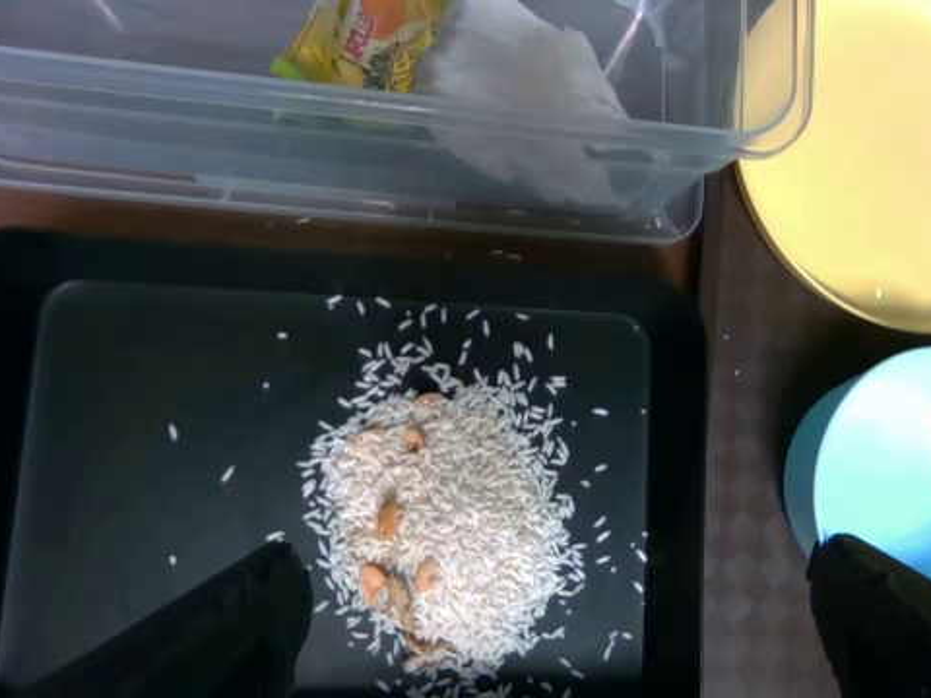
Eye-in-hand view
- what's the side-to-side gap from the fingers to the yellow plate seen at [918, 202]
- right: 7.2 in
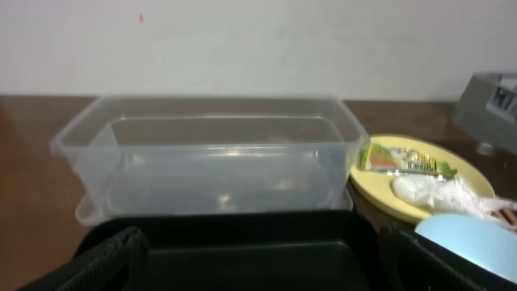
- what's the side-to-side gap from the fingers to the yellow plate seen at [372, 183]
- right: 6.1 in
